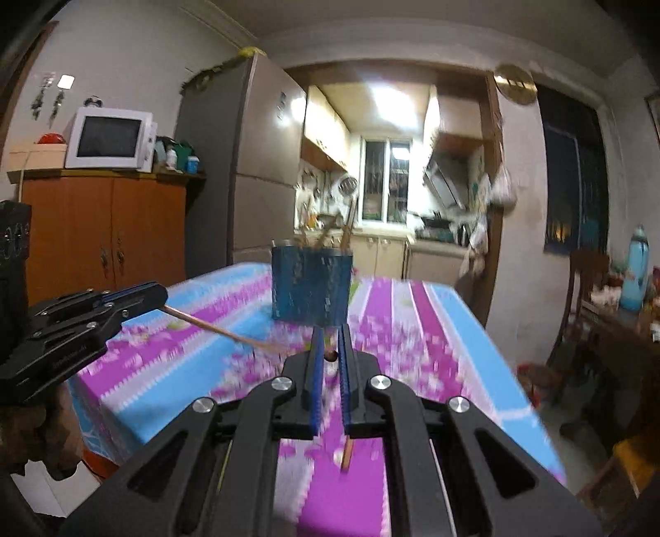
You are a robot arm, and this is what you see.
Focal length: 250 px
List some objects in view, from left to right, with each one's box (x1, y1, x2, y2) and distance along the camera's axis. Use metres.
- gray refrigerator: [174, 54, 306, 278]; 0.958 m
- blue utensil holder: [271, 241, 353, 327]; 0.425 m
- range hood: [425, 159, 466, 212]; 2.451 m
- white plastic bag: [469, 215, 489, 255]; 1.417 m
- white plastic bag: [489, 145, 517, 209]; 1.192 m

